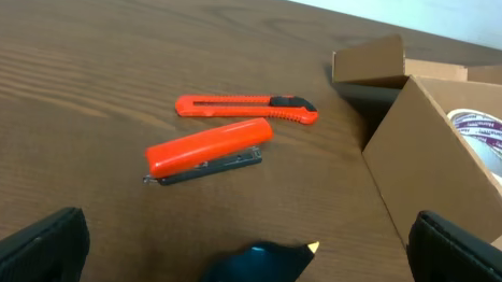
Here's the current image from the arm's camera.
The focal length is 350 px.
- In the horizontal range covered by the red stapler at x=192, y=157 and the red cutter at x=288, y=108, is the red stapler at x=192, y=157 at the left or right end?
- left
- If the red stapler at x=192, y=157 were moved halfway toward the red cutter at x=288, y=108, would it then be left of the red cutter at x=288, y=108 in the camera's view?
- yes
